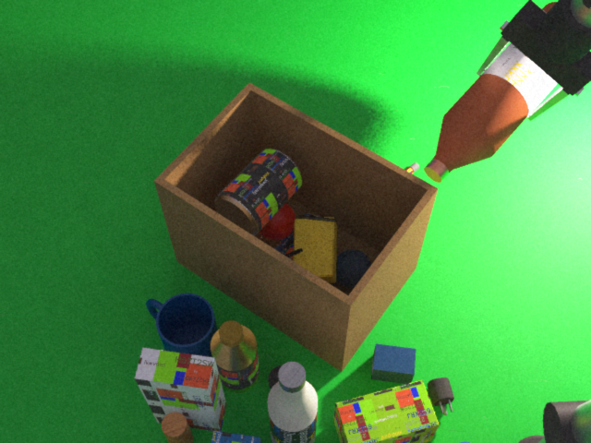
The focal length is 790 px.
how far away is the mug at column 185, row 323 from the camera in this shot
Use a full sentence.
From the viewpoint of this photo, the mug at column 185, row 323 is 112.4 cm away.
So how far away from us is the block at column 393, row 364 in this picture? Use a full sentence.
From the lens, the block at column 393, row 364 is about 106.3 cm away.
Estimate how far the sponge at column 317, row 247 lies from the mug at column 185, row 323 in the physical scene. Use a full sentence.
The sponge at column 317, row 247 lies at a distance from the mug at column 185, row 323 of about 22.0 cm.
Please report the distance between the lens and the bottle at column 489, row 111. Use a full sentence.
From the lens, the bottle at column 489, row 111 is about 105.1 cm away.
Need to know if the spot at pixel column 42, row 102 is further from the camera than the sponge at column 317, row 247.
yes
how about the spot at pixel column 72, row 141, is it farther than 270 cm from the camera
no
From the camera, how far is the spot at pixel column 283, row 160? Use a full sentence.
Seen from the camera, the spot at pixel column 283, row 160 lies at a depth of 107.1 cm.
